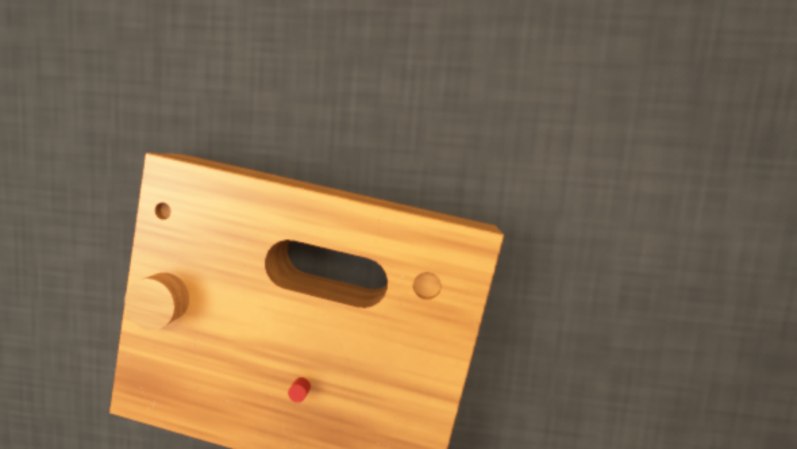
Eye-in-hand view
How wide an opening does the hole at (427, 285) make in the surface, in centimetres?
1 cm
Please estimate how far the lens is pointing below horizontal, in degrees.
82 deg
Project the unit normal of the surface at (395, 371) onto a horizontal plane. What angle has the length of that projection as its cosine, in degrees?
90 deg
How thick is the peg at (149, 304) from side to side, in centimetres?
2 cm
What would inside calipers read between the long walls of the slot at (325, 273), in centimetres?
2 cm
